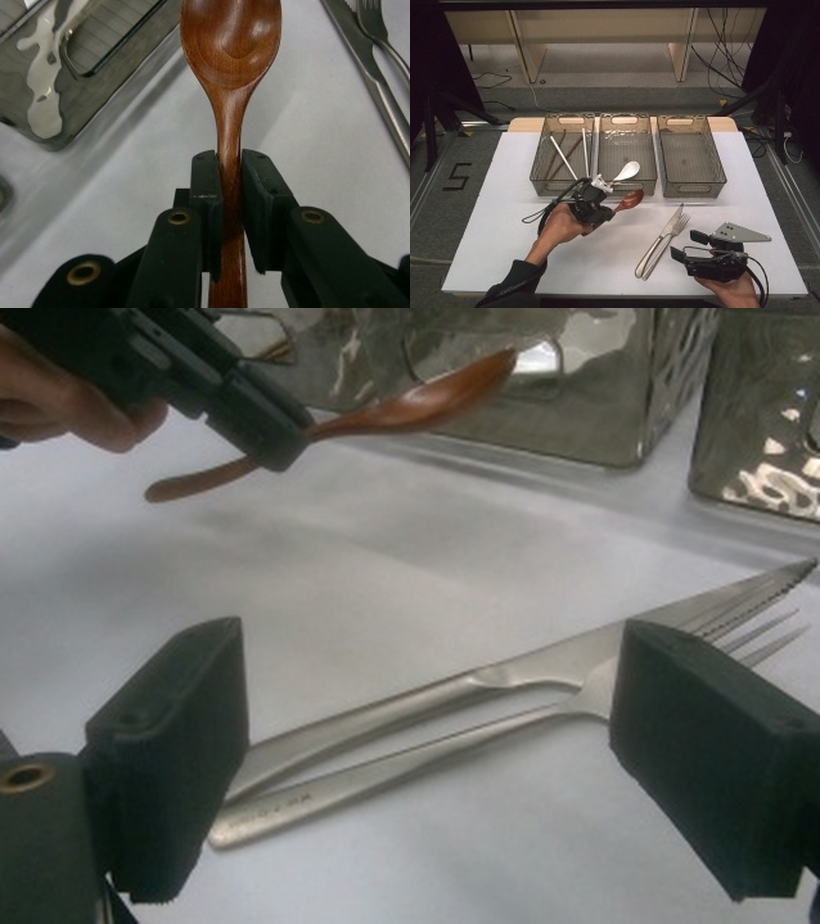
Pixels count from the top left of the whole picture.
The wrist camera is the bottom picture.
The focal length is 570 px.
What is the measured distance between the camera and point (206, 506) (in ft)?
1.058

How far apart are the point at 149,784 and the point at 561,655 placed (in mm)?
162

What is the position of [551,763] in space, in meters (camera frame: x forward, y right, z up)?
(0.179, 0.044, -0.046)

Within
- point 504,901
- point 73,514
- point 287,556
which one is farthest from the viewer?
point 73,514

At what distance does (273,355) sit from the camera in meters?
0.353

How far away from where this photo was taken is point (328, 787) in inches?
7.34

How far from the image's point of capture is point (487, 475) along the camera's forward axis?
0.281 m

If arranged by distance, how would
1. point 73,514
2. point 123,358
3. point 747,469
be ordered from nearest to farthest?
point 123,358
point 747,469
point 73,514

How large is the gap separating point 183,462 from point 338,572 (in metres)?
0.177

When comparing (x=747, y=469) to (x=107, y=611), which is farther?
(x=107, y=611)

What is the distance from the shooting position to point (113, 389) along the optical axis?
7.60 inches

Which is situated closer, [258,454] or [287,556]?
[258,454]

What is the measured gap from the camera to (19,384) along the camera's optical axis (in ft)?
0.634

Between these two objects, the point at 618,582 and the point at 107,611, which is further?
the point at 107,611

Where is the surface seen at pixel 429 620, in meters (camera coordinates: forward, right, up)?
(0.228, 0.008, -0.002)

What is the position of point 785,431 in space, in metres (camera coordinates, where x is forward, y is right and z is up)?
(0.194, 0.125, 0.061)

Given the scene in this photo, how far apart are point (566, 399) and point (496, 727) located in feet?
0.483

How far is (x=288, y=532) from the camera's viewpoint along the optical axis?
0.288m

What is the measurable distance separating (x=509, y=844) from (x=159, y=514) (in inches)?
10.73

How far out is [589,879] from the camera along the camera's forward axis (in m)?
0.155

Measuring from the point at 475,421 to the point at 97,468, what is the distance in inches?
10.81

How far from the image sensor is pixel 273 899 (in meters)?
0.169

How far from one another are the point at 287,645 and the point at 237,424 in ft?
0.306
